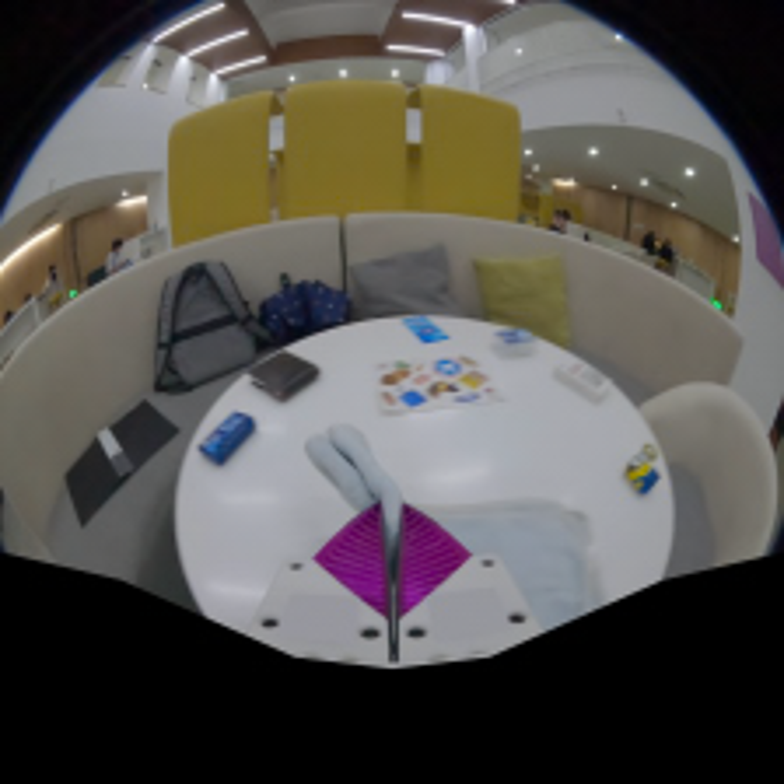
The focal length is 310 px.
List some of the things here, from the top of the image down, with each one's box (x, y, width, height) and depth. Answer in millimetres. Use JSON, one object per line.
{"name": "gray pillow", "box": [350, 245, 112, 73], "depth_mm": 1170}
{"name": "yellow pillow", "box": [472, 256, 98, 90], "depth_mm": 1138}
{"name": "gray backpack", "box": [154, 262, 119, 130], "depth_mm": 952}
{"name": "navy blue bag", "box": [259, 273, 91, 70], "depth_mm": 1101}
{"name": "blue packet", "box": [402, 315, 46, 28], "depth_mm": 720}
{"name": "black wallet", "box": [248, 350, 70, 49], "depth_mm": 529}
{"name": "sticker sheet", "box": [378, 357, 126, 56], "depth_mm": 544}
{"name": "white box", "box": [553, 360, 56, 42], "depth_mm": 527}
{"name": "blue can", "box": [200, 413, 56, 53], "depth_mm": 419}
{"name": "light blue cloth", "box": [304, 424, 298, 206], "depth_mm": 284}
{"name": "yellow and blue packet", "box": [626, 444, 36, 50], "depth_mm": 327}

